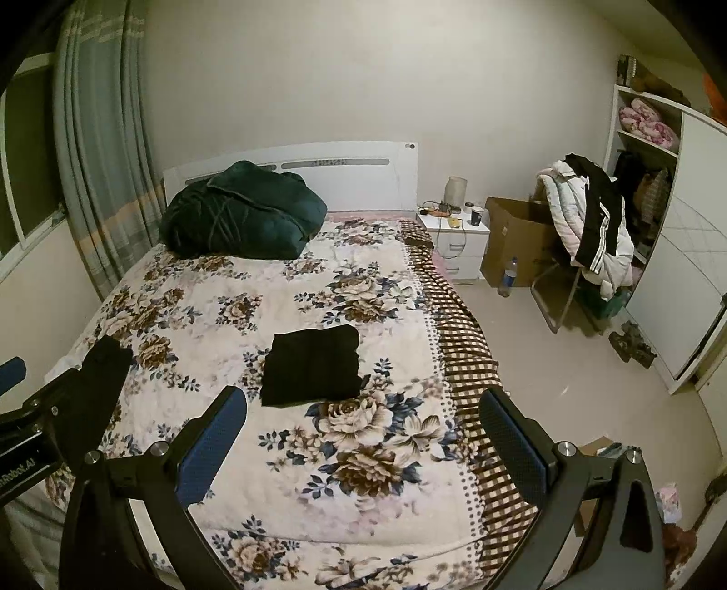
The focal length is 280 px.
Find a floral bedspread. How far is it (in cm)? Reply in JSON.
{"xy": [236, 290], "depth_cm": 112.4}
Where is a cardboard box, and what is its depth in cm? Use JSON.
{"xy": [518, 240], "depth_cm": 168.3}
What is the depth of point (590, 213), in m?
1.202
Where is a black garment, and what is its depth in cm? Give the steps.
Location: (314, 366)
Edges: (263, 372), (358, 361)
Size in the image = √((358 − 263)² + (372 − 361)²) = 96 px
Actual size ≈ 29.5 cm
Depth = focal length × actual size / size in the image = 280 × 29.5 / 96 = 86.0 cm
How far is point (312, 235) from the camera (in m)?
1.502
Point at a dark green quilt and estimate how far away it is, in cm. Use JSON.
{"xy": [243, 210], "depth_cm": 130.3}
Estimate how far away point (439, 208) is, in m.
1.854
